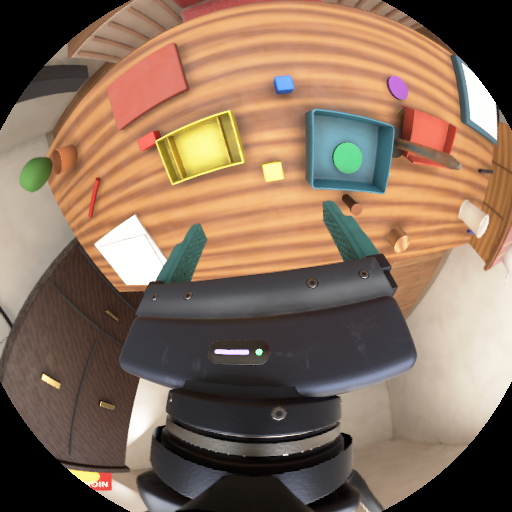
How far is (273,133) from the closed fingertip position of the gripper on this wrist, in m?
0.218

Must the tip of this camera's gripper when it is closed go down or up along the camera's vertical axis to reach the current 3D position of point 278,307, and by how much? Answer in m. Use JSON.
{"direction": "down", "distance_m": 0.049}

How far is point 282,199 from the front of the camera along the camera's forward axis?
1.122ft

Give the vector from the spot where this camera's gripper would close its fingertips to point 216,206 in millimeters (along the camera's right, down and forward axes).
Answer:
(-91, -77, 210)

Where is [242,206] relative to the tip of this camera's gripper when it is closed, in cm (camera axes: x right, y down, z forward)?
(-3.3, -7.5, 20.8)

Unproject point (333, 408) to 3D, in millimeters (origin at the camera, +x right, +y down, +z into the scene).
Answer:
(21, 42, 30)

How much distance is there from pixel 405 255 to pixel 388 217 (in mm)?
196

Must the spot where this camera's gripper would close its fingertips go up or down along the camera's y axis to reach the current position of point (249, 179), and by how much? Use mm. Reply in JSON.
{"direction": "up", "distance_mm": 120}

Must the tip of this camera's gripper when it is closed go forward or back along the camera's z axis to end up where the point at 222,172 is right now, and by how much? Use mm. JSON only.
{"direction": "forward", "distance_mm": 159}

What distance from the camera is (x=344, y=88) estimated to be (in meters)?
0.174

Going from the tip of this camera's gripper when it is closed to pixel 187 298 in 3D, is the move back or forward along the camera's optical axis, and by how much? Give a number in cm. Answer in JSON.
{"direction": "back", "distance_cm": 8.3}

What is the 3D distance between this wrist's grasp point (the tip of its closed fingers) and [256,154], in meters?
0.207

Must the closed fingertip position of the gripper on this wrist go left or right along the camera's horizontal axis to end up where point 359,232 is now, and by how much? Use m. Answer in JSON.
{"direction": "right", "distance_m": 0.060}

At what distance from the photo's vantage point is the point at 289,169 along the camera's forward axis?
299 mm

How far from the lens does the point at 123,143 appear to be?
24.6 centimetres

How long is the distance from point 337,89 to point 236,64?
7.26 inches

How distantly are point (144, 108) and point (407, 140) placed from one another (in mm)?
516

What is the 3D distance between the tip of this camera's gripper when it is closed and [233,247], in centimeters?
29.0

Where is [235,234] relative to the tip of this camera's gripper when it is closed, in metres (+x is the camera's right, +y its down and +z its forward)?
(-0.053, -0.020, 0.257)

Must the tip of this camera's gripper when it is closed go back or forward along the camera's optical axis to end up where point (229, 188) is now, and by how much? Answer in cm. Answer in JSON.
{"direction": "forward", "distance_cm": 18.2}
